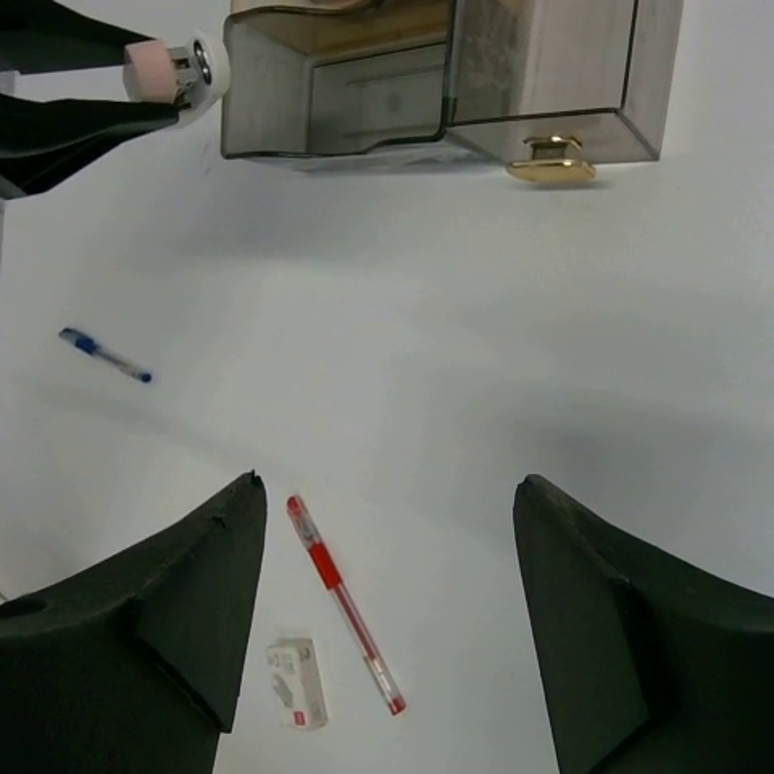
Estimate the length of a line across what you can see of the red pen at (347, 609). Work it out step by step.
Real size ≈ 14.9 cm
Edge pixels: (290, 497), (399, 711)
Apparent size = √((399 − 290)² + (711 − 497)²) = 240 px
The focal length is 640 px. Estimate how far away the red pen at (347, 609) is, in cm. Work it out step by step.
Distance = focal length × real size ÷ apparent size = 640 × 14.9 ÷ 240 = 39.7 cm
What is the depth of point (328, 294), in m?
0.41
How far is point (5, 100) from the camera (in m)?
0.22
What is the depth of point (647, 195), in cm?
29.5
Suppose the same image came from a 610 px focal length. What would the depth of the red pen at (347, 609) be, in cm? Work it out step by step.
Distance = focal length × real size ÷ apparent size = 610 × 14.9 ÷ 240 = 37.9 cm
